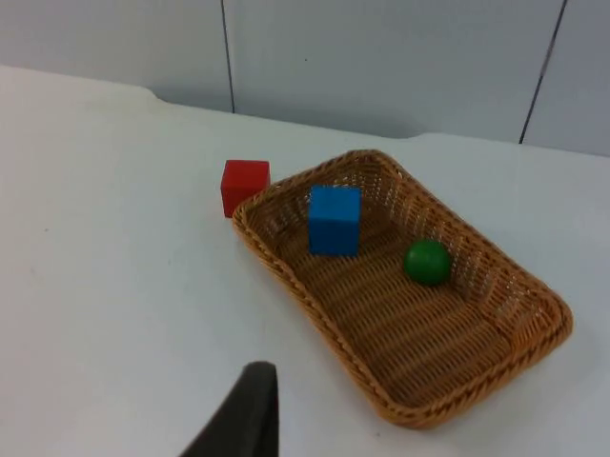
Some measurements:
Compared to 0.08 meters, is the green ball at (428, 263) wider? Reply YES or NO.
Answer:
NO.
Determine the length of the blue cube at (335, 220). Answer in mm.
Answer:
It's 70 millimeters long.
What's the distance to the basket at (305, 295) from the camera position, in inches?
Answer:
19.6 inches or so.
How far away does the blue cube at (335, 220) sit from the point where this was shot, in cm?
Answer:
55.5 centimeters from the camera.
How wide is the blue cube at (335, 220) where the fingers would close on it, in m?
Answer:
Around 0.049 meters, I'd say.
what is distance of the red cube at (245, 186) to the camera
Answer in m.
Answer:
I'd estimate 0.623 meters.
